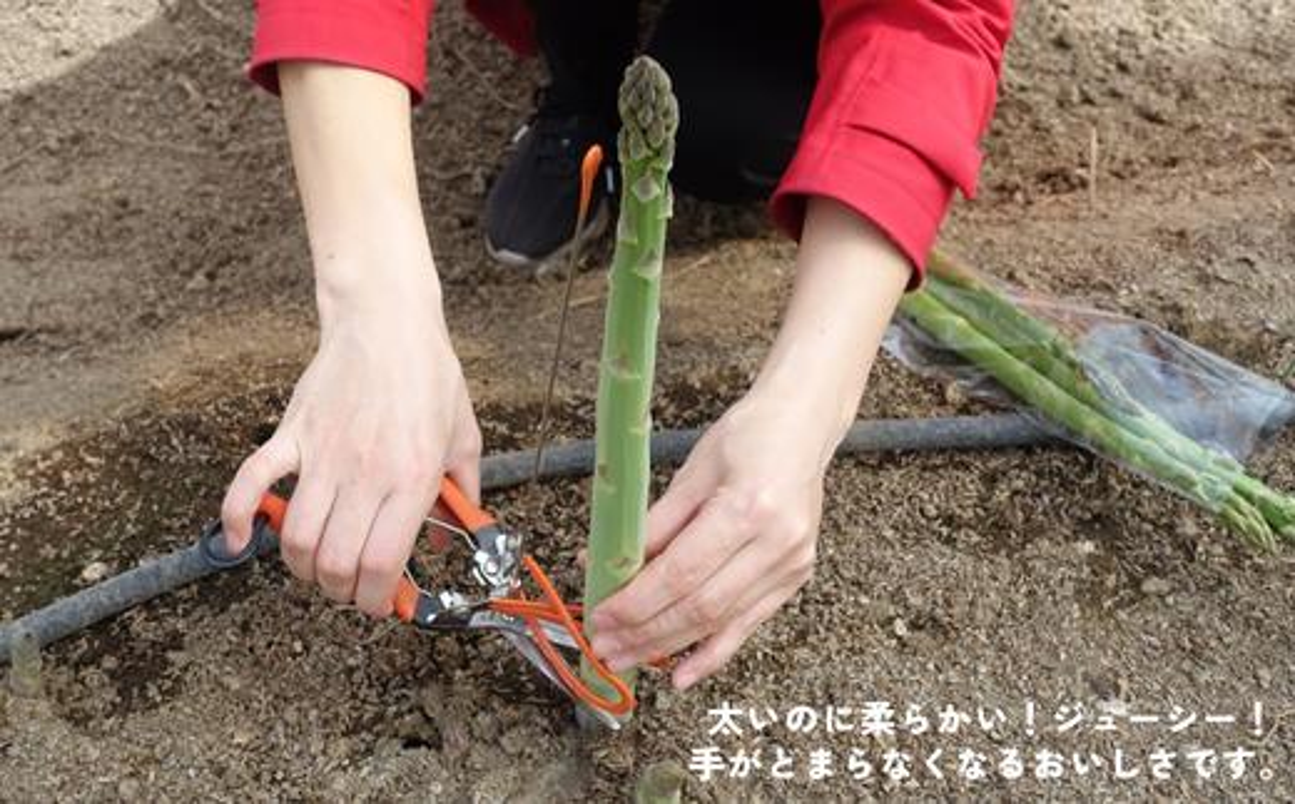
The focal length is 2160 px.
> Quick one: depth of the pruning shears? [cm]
94.1
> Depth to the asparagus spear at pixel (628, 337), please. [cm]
79.4
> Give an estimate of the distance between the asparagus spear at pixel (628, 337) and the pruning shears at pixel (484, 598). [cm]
19.4
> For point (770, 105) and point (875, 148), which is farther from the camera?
point (770, 105)
